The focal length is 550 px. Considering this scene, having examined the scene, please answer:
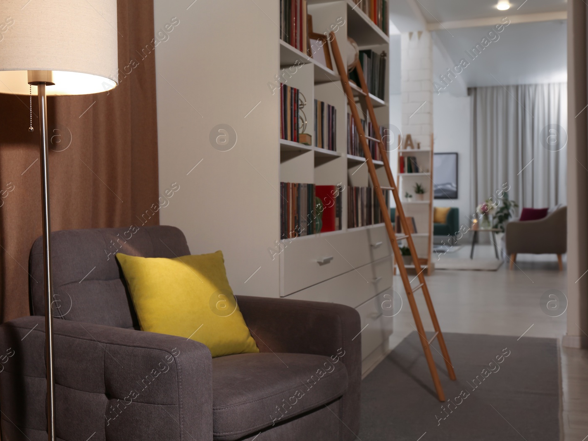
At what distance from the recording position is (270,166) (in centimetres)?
217

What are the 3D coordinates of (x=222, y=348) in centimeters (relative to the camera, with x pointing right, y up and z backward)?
(-24, -43, -183)

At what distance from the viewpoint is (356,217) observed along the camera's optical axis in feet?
9.88

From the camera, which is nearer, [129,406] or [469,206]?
[129,406]

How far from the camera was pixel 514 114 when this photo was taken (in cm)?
1054

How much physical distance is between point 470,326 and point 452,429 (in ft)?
6.36

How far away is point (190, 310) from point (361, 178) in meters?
1.78

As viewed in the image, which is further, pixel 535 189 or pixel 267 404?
pixel 535 189

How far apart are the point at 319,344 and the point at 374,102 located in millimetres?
1985

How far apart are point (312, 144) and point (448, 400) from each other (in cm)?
133

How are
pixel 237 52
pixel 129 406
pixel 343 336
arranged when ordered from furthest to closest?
1. pixel 237 52
2. pixel 343 336
3. pixel 129 406

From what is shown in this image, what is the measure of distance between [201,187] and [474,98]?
9727 millimetres

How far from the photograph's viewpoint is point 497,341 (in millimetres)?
3562

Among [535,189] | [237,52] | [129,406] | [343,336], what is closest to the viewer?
[129,406]

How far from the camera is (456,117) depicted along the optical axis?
1105 centimetres

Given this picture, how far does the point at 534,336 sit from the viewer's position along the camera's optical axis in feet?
12.1

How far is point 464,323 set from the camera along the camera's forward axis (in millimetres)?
4090

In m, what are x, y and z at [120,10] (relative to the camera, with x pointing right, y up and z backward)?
(-0.70, 0.85, -2.22)

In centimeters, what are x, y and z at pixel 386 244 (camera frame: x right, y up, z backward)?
(60, -16, -353)

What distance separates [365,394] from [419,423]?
39 cm

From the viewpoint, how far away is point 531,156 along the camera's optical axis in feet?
34.2

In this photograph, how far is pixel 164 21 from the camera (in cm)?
239

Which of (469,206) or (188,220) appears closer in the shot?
(188,220)
